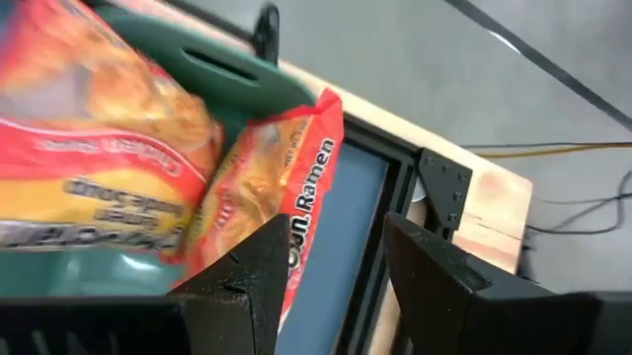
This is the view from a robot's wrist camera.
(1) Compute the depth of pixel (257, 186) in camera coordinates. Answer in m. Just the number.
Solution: 0.18
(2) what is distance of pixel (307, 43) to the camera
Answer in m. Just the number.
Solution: 1.21
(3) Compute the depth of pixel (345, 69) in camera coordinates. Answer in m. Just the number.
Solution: 1.26
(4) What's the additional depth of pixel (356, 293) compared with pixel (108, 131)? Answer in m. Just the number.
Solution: 0.13
